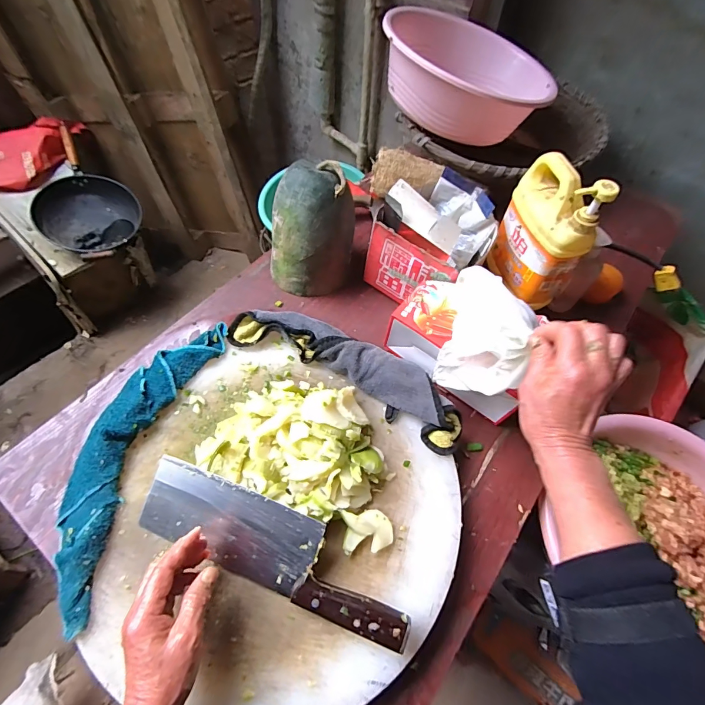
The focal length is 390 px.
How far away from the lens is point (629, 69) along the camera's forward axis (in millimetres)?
892

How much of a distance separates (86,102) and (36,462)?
173.6cm

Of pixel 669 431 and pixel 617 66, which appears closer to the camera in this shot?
pixel 669 431

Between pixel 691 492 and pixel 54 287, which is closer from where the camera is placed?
pixel 691 492

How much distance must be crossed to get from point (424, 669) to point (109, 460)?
44.4 centimetres

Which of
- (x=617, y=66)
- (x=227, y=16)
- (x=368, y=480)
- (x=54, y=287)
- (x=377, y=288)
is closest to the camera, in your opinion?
(x=368, y=480)

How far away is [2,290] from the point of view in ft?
5.895

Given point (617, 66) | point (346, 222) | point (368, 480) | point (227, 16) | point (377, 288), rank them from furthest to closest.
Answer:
point (227, 16), point (617, 66), point (377, 288), point (346, 222), point (368, 480)

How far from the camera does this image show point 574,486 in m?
0.323

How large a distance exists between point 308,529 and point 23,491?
1.328 ft

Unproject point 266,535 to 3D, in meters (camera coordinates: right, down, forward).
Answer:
(-0.094, 0.201, 0.433)

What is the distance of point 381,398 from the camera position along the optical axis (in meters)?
0.547

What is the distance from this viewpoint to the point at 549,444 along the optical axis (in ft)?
1.141

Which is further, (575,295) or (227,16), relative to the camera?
(227,16)

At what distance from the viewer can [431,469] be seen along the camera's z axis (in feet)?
1.670

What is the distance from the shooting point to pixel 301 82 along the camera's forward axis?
135.3cm

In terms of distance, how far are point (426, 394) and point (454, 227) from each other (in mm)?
267

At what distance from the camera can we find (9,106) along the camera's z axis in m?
1.723

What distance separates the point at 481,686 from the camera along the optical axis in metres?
1.107

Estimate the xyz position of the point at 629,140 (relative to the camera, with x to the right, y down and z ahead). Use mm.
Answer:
(682, -521, 967)

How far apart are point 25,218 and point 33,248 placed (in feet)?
0.364

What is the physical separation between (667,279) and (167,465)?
922 millimetres

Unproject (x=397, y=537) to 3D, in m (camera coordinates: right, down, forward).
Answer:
(0.054, 0.220, 0.467)
